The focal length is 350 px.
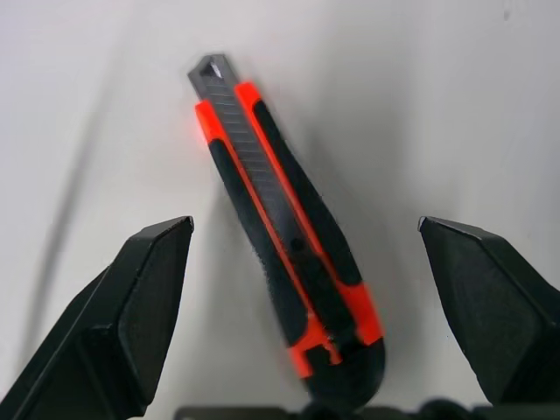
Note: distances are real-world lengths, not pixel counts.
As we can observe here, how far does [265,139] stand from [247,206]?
0.090 ft

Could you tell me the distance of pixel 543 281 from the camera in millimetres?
66

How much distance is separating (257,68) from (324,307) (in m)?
0.10

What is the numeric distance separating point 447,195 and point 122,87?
0.14 metres

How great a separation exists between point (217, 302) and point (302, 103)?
0.288 ft

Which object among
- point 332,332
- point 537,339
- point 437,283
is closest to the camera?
point 537,339

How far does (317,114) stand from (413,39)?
56mm

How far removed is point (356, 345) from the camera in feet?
0.39

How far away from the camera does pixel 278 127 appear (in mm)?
144

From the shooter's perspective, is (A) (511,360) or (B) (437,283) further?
(B) (437,283)

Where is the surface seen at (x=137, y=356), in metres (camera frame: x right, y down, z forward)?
(-0.027, 0.028, 0.065)

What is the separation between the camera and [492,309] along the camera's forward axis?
7.2 centimetres

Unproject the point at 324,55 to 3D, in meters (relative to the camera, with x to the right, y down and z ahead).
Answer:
(0.019, -0.067, 0.149)

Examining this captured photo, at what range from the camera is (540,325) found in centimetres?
6.1

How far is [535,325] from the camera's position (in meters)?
0.06

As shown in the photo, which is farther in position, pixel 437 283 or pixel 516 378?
pixel 437 283

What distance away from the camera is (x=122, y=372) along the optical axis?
63mm

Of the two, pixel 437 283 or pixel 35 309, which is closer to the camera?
pixel 437 283

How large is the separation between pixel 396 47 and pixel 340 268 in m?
0.10

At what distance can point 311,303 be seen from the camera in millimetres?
122

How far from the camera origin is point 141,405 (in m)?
0.07

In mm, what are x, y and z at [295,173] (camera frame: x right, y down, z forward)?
(6, -14, 132)

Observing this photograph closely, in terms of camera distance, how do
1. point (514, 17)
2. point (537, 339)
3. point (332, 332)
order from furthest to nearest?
point (514, 17)
point (332, 332)
point (537, 339)
